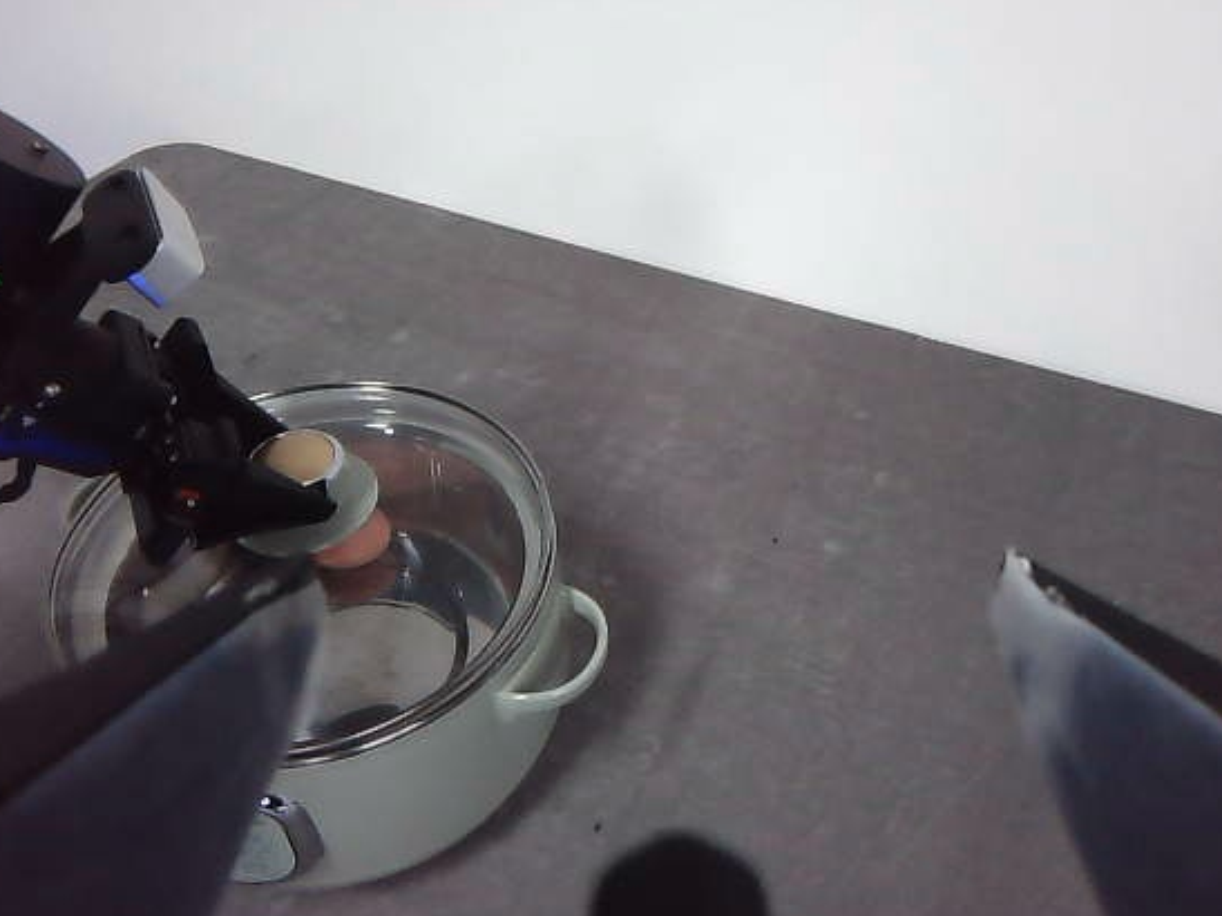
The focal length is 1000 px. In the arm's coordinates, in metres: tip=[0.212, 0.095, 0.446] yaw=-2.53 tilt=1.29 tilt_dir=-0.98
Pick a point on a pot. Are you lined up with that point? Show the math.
Pot: at (385, 798)
Spot straight below the gripper: below the image
Error right in the image ≈ -0.090 m
Error up in the image ≈ 0.156 m
Image right, in the arm's axes = (cos(yaw), sin(yaw)) = (cos(-2.53), sin(-2.53)) = (-0.819, -0.574)
Image up, in the arm's axes = (-sin(yaw), cos(yaw)) = (0.574, -0.819)
Move = error right * image right + error up * image up = -0.090 * (-0.819, -0.574) + 0.156 * (0.574, -0.819) = (0.163, -0.076) m
New position = tip + move = (0.212, 0.095) + (0.163, -0.076) = (0.375, 0.019) m
Distance to move = sqrt(0.163^2 + (-0.076)^2) = 0.180 m
Lined up (within 0.02 m)? 0.180 >= 0.02, so no
